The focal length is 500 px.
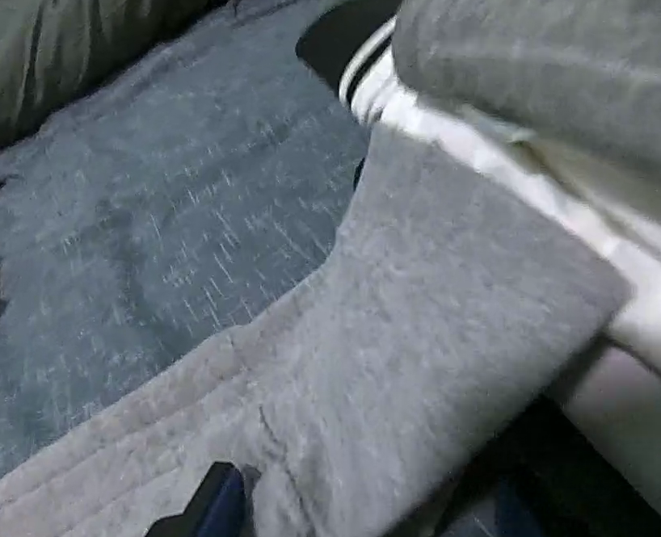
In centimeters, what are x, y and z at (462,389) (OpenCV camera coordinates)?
(2.5, 2.2, 8.9)

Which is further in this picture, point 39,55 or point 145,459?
point 39,55

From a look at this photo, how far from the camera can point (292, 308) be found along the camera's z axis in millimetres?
156

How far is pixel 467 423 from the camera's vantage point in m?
0.087

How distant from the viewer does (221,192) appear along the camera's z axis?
0.887ft

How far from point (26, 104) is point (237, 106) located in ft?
1.243

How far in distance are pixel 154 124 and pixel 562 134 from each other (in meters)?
0.379

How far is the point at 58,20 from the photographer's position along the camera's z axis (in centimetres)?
50.3

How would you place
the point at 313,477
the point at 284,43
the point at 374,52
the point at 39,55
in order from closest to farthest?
the point at 313,477 < the point at 374,52 < the point at 284,43 < the point at 39,55

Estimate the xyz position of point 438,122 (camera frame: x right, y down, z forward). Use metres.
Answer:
(0.024, -0.034, 0.109)

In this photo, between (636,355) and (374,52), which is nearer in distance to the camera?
(636,355)

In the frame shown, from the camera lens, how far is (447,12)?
3.62 inches

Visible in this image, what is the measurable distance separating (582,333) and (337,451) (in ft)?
0.193

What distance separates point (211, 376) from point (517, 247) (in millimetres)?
104

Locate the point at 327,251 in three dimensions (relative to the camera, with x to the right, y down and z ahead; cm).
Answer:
(-0.1, -0.7, 20.7)

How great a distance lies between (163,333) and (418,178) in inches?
5.53

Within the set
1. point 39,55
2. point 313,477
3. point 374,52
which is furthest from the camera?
point 39,55

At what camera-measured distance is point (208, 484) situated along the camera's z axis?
101mm

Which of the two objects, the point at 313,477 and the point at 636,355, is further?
the point at 313,477

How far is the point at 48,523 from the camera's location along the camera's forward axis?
14.0 centimetres

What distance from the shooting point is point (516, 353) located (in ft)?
0.279

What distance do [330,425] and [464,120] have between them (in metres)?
0.075

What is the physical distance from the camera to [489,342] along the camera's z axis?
89mm
